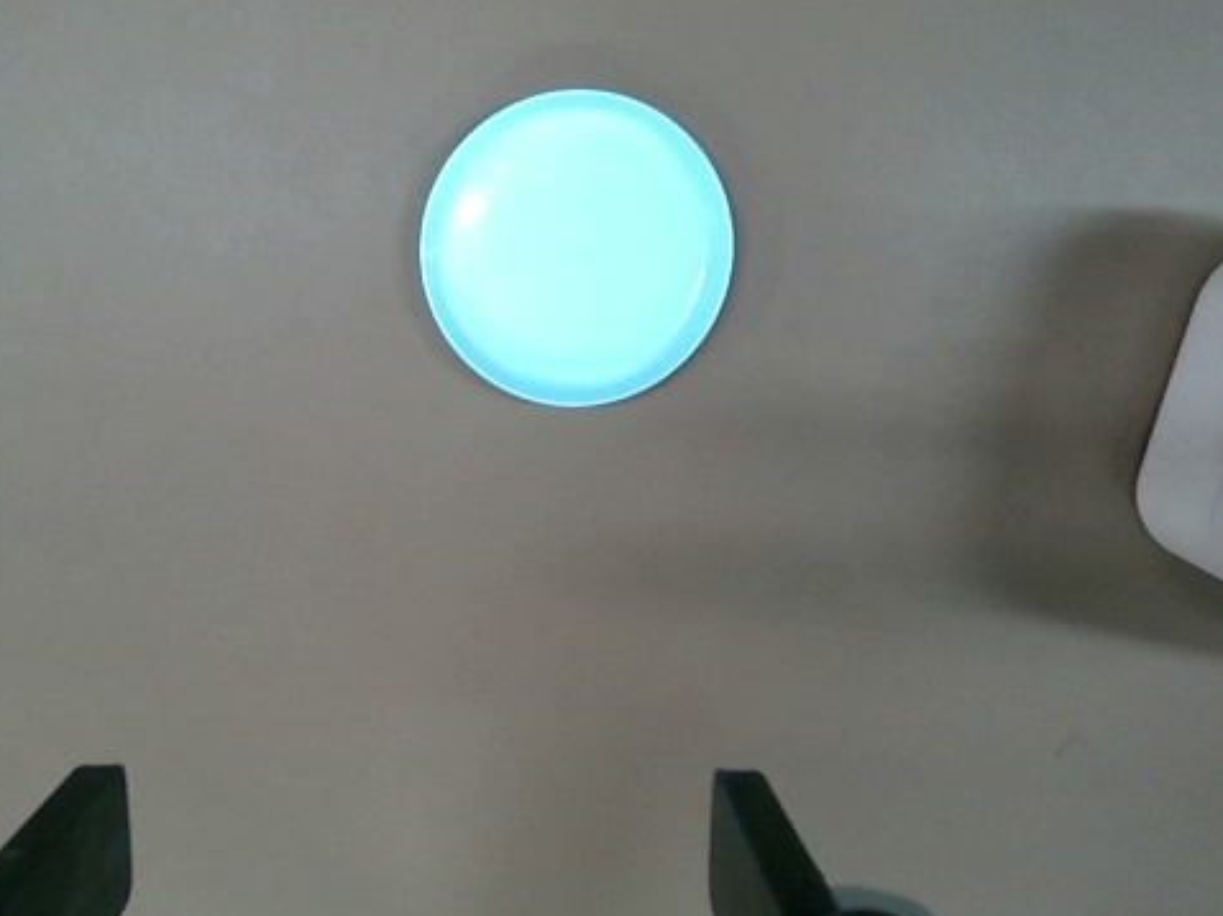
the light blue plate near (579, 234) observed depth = 60 centimetres
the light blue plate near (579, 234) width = 19 centimetres
